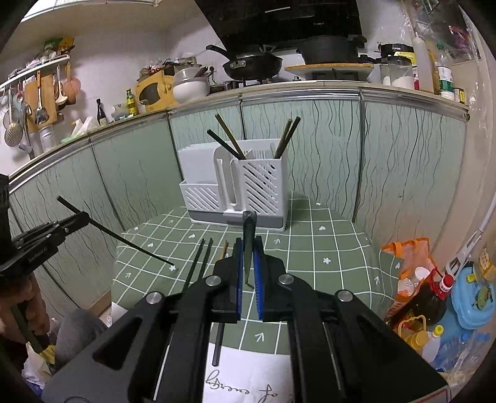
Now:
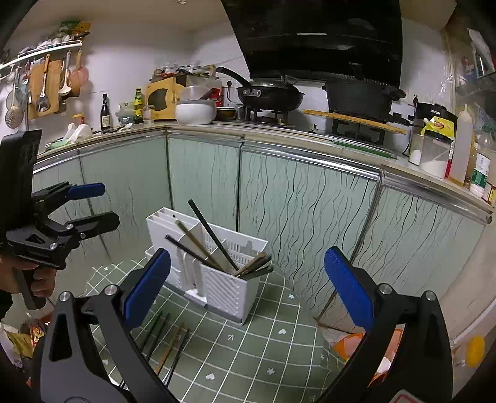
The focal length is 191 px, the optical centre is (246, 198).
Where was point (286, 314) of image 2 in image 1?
[320, 216]
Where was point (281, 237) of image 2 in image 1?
[293, 173]
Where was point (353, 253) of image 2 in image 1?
[359, 167]
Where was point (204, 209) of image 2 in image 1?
hidden
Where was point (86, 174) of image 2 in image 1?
[98, 160]
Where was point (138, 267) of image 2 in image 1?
[171, 214]
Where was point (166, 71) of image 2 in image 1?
[153, 67]
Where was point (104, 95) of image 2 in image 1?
[98, 100]
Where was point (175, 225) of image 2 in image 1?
[206, 145]
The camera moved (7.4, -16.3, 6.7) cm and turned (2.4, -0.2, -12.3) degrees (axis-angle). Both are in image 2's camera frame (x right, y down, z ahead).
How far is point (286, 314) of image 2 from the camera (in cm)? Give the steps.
Match in image 1: (320, 216)
Lens distortion: too large to triangulate
Depth by eye: about 36.6 cm
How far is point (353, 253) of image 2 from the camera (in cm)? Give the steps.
Match in image 1: (359, 167)
Lens distortion: too large to triangulate
Depth by eye: about 50.1 cm
